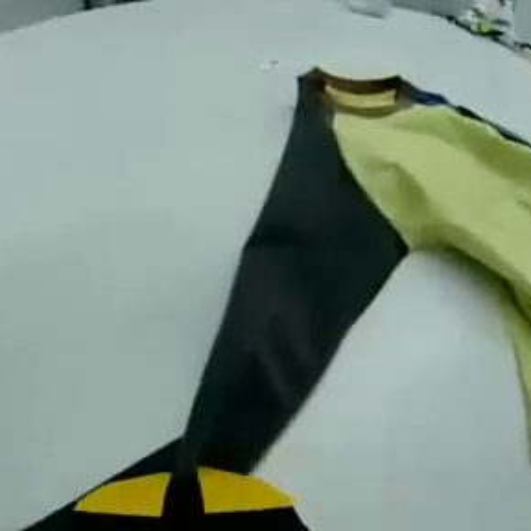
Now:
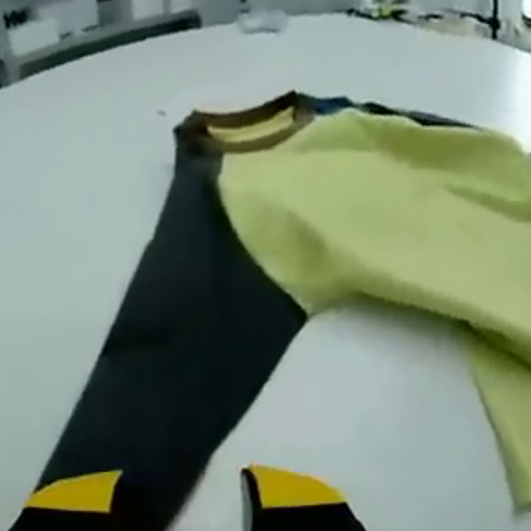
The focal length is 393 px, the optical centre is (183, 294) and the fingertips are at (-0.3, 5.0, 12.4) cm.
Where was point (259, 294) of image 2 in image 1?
[371, 223]
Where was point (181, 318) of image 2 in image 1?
[308, 224]
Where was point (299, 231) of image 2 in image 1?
[404, 182]
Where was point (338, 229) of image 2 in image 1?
[435, 189]
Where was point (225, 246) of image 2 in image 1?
[344, 179]
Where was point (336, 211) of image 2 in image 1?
[432, 178]
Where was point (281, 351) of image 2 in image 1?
[388, 272]
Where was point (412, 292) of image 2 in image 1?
[486, 252]
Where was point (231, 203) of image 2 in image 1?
[346, 149]
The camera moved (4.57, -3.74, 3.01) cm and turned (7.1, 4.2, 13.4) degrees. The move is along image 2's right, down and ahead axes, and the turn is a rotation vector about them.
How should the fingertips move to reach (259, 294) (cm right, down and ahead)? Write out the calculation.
In image 1: (371, 223)
Lens distortion: too large to triangulate
Depth by eye ≈ 19.7 cm
Right of the camera = (x - centre x) * depth / focal length = (259 - 183) * 19.7 / 393 = 3.8 cm
Down from the camera = (y - centre y) * depth / focal length = (294 - 294) * 19.7 / 393 = 0.0 cm
From the fingertips = (right, down, depth) - fingertips = (3.8, 0.0, 19.7) - (-0.3, 5.0, 12.4) = (4.1, -5.0, 7.3) cm
If I closed now, would that point be between the fingertips? no
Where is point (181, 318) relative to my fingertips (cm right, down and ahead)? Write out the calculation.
In image 1: (308, 224)
Lens distortion: small
Without the rotation = (308, 224) rotated by (-7.1, -4.2, -13.4) degrees = (262, 251)
Shift in x = 262 - 181 = 81 px
Pixels from centre = 262 - 183 = 79 px
Depth = (focal length * move right - pixels from centre * move ahead) / shift = (393 * 4.57 - 79 * 3.01) / 81 = (1796.01 - 237.79) / 81 = 1558.22 / 81 = 19.2 cm
Right of the camera = (x - centre x) * depth / focal length = (181 - 183) * 19.2 / 393 = -0.1 cm
Down from the camera = (y - centre y) * depth / focal length = (318 - 294) * 19.2 / 393 = 1.2 cm
From the fingertips = (right, down, depth) - fingertips = (-0.1, 1.2, 19.2) - (-0.3, 5.0, 12.4) = (0.2, -3.8, 6.8) cm
If I closed now, would that point be between the fingertips? no
